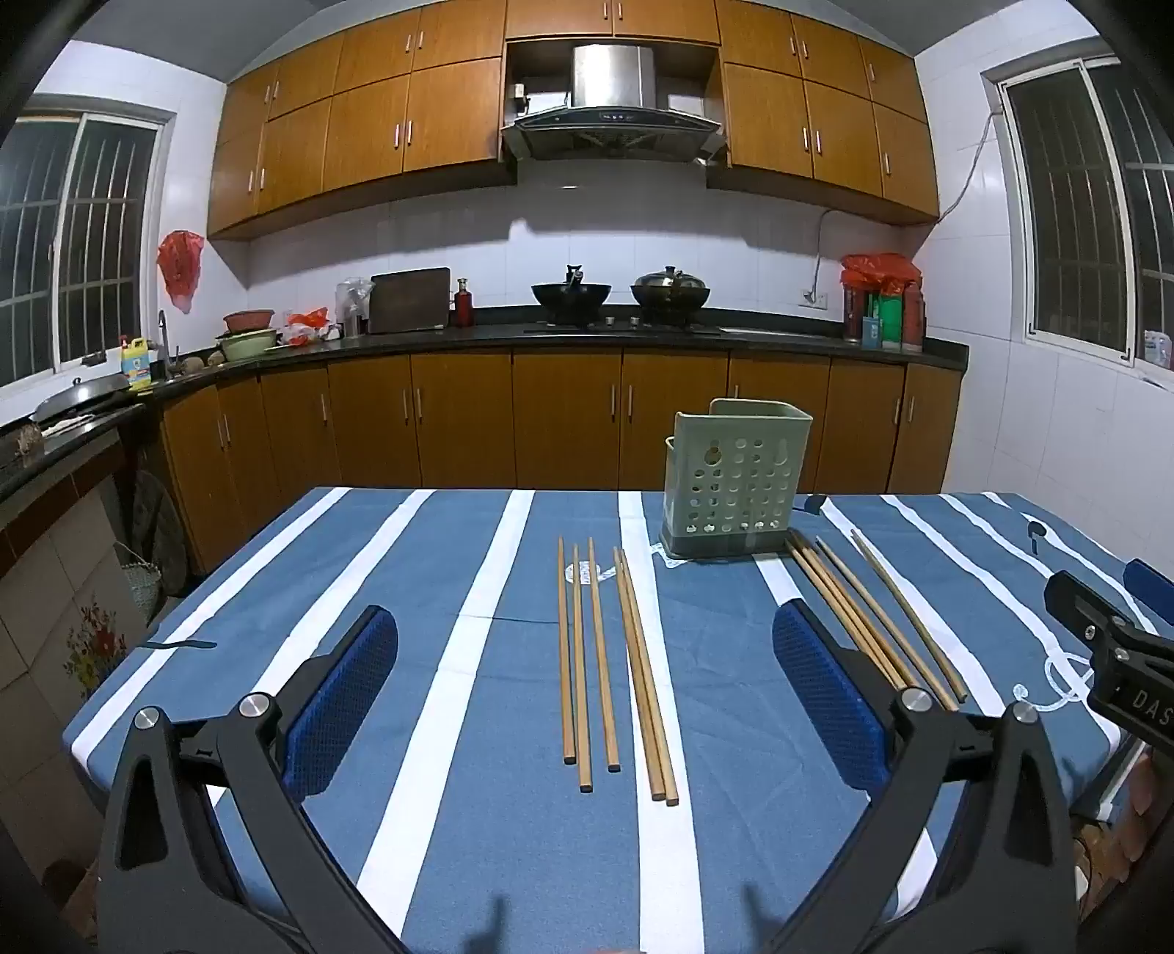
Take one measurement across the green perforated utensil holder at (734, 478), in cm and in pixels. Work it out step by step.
Real size: about 16.0 cm
Edge pixels: (732, 556), (741, 399)
Apparent size = sqrt((741 - 732)^2 + (556 - 399)^2) = 157 px
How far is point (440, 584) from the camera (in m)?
0.38
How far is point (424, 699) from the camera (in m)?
0.26
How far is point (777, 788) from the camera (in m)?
0.19
